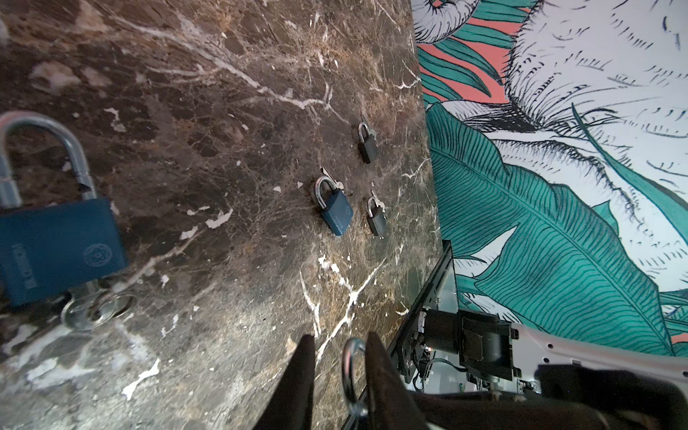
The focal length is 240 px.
Input: how far to strafe and how far to raise or lower to aim at the blue padlock at pixel 56,249
a) left: 4.8 in, then up: 1.0 in b) left: 4.8 in, then down: 1.0 in c) right: 4.8 in, then up: 1.0 in d) right: 4.8 in, then down: 1.0 in
Output: a)
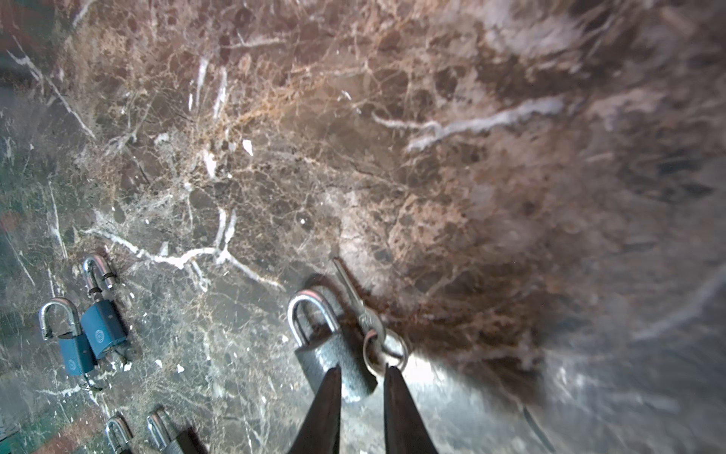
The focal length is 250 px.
Input: how far to strafe and how far to raise or lower to aim at the key at pixel 354,290
(in inches)
Output: left: 0.1 in, then up: 0.6 in
